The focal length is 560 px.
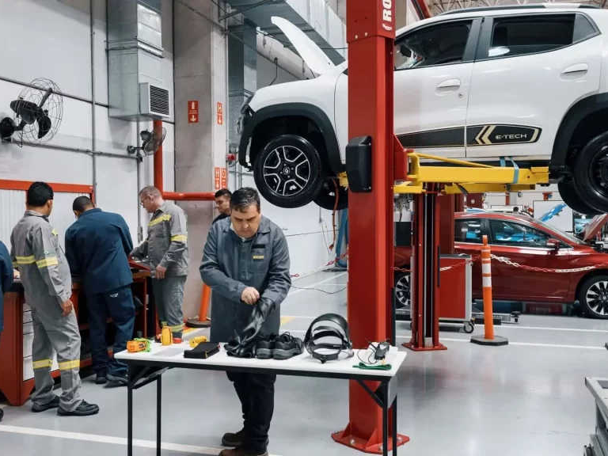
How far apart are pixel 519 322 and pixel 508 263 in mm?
769

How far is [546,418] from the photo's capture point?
3816 mm

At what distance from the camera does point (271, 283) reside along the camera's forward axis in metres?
3.25

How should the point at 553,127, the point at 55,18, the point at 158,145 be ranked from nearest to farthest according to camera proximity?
1. the point at 553,127
2. the point at 55,18
3. the point at 158,145

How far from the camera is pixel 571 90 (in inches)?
152

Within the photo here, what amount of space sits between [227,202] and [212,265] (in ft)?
8.15

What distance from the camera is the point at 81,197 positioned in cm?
500

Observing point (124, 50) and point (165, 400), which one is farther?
point (124, 50)

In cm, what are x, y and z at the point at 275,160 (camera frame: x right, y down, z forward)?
(-24, -58, 480)

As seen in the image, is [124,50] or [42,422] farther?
[124,50]

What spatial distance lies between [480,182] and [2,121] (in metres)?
4.16

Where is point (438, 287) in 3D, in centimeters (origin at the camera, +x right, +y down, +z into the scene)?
(146, 65, 600)

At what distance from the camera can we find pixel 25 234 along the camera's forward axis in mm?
4004

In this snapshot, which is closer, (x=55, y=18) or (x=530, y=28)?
(x=530, y=28)

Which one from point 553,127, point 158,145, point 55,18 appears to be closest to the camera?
point 553,127

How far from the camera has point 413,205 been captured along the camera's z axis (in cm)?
562

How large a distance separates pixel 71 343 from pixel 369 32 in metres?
3.01

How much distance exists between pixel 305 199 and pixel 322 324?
1.88 meters

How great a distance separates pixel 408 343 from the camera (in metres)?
5.96

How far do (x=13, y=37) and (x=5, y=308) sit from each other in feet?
8.45

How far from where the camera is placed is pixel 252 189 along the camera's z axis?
10.9 ft

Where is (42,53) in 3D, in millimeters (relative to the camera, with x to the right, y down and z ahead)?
(-2591, -1731, 5651)

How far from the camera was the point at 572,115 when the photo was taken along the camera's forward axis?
153 inches
